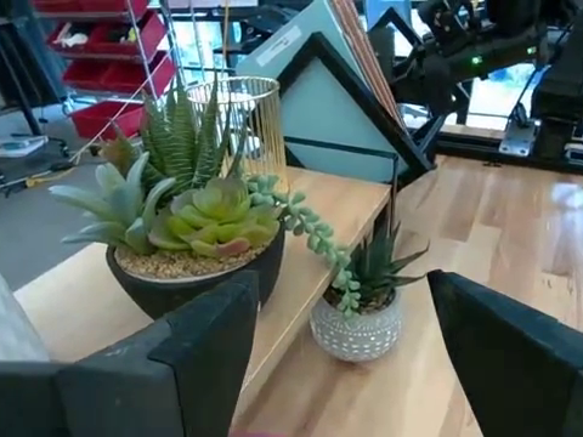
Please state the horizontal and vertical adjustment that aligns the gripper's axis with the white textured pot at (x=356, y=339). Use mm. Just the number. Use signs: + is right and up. [30, -176]
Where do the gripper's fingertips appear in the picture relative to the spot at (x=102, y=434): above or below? above
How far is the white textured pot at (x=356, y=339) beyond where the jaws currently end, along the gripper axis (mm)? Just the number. 216
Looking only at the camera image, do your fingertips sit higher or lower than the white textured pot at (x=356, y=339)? higher
